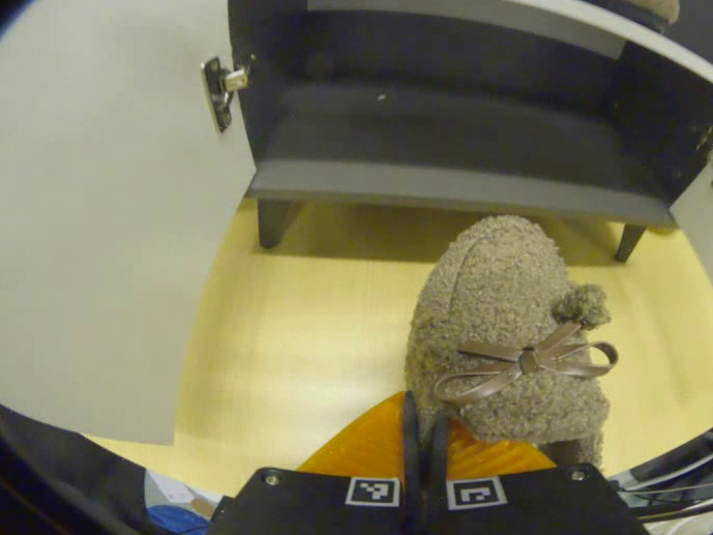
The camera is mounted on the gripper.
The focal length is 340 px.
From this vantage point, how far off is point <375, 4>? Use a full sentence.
Seen from the camera, point <375, 4> lies at a depth of 0.284 m.

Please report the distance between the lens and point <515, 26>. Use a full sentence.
Looking through the camera, point <515, 26> is about 0.273 m away.

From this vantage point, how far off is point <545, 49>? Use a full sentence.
Measured from the camera, point <545, 49> is 0.285 m away.

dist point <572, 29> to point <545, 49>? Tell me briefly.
Straight-line distance, point <572, 29> to point <545, 49>: 0.060 m.

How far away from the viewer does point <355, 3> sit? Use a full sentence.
The distance between the camera and point <355, 3> comes out to 0.284 m.

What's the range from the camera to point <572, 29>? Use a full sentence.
Point <572, 29> lies at roughly 0.252 m from the camera.

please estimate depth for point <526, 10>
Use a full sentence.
The depth at point <526, 10> is 0.250 m.

